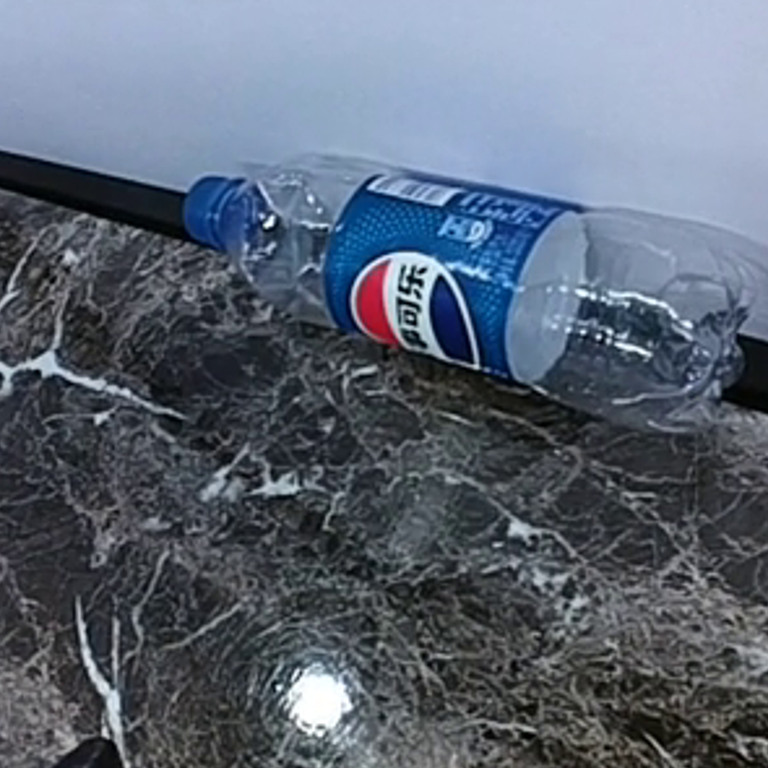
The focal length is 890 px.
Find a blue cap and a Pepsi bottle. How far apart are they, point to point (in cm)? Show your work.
Blue cap: pixel (212, 209), depth ≈ 35.9 cm
Pepsi bottle: pixel (613, 311), depth ≈ 26.3 cm
Gap in the image plane ≈ 15.5 cm
Depth gap = 35.9 − 26.3 = 9.6 cm
Distance = √(gap in the image plane² + depth gap²) = √(15.5² + 9.6²) = 18.2 cm
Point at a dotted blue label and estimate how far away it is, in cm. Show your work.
Position in the image: (425, 253)
Edges: (417, 350), (465, 185)
Size in pixels = √((465 − 417)² + (350 − 185)²) = 172 px
Actual size ≈ 6.0 cm
Depth = focal length × actual size / size in pixels = 890 × 6.0 / 172 = 31.0 cm
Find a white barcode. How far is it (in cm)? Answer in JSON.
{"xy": [425, 193], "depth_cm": 31.0}
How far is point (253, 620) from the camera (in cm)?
30.2
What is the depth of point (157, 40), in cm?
34.7
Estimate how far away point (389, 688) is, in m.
0.275
